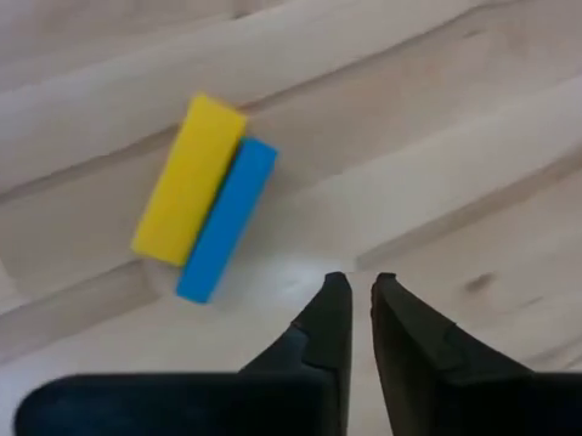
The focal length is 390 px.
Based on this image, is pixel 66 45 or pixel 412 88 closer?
pixel 66 45

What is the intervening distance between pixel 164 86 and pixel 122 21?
0.033 metres

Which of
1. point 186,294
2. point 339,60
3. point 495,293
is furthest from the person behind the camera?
point 495,293

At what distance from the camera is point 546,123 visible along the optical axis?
223mm

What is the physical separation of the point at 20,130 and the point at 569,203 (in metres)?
0.297

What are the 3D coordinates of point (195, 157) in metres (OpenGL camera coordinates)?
(-0.041, 0.027, -0.177)

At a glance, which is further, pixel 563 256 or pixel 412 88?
pixel 563 256

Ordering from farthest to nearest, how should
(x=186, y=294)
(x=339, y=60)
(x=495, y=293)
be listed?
(x=495, y=293), (x=339, y=60), (x=186, y=294)

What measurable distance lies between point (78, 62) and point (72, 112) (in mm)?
22

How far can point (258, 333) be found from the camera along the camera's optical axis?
206 mm

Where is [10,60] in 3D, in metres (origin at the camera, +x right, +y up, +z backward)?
(-0.119, 0.067, -0.178)

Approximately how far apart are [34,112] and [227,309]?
124 millimetres

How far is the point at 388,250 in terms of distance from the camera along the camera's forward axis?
214 mm

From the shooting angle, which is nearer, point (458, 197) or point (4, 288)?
point (4, 288)

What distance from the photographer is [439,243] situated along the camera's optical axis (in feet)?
0.715

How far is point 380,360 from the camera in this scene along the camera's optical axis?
0.289ft

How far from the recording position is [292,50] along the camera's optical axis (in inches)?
7.71

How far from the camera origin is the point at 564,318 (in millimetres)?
237

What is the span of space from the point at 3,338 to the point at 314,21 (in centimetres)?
20.8

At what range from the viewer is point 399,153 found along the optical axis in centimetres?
21.0

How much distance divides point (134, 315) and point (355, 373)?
0.394ft

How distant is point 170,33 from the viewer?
0.613 ft

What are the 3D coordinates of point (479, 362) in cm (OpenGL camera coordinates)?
(2.9, -2.2, -5.8)
